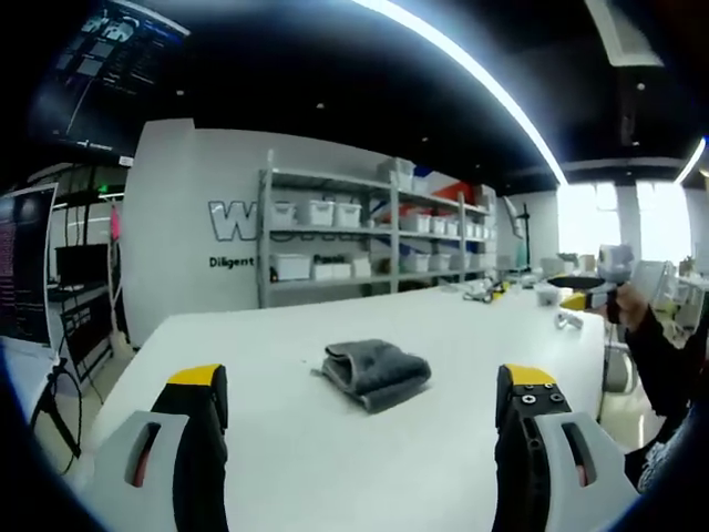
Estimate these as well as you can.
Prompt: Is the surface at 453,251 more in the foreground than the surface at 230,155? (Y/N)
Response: N

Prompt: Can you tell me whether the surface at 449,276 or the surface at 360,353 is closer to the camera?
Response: The surface at 360,353

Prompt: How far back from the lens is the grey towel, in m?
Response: 0.38 meters

